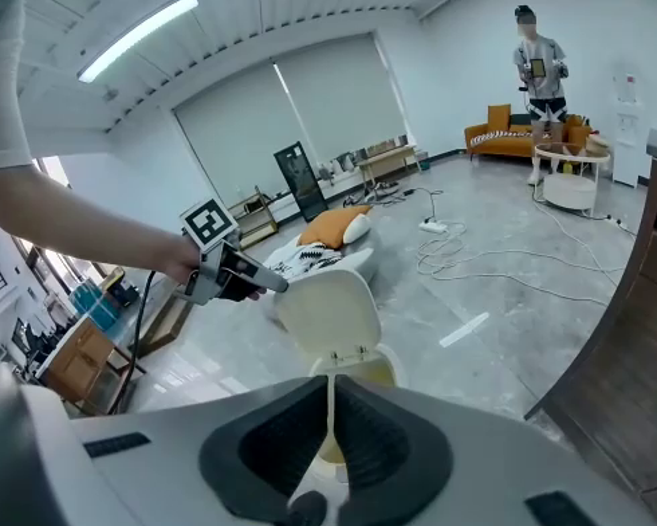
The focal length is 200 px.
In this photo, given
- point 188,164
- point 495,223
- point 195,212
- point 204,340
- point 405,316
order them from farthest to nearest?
point 188,164 → point 204,340 → point 495,223 → point 405,316 → point 195,212

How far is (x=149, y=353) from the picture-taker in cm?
167.3

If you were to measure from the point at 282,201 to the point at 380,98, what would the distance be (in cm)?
250.3

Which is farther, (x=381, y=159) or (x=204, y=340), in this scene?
(x=381, y=159)

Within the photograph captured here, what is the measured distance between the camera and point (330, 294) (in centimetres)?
36.4

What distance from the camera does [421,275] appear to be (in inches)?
44.51

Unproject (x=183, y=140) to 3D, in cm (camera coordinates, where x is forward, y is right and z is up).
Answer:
(261.2, -230.7, 198.9)

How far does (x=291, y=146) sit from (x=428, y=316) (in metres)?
2.547

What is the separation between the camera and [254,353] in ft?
3.735

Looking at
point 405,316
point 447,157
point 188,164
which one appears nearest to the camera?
point 405,316

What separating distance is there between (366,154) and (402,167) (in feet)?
2.249

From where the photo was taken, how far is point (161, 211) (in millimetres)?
2888

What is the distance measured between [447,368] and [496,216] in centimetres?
131.5

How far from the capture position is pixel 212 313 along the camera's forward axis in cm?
181.0

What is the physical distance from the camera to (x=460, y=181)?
6.984 feet

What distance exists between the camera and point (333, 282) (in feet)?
1.151

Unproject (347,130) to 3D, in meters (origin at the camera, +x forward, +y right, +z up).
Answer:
(3.153, 0.317, 2.253)

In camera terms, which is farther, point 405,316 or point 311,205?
point 311,205

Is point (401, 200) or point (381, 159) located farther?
point (381, 159)

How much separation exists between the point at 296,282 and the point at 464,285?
96.7cm

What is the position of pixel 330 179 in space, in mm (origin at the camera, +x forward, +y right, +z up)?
(3263, 29, 1392)

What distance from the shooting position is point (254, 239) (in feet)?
10.408

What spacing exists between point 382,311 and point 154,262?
984 millimetres
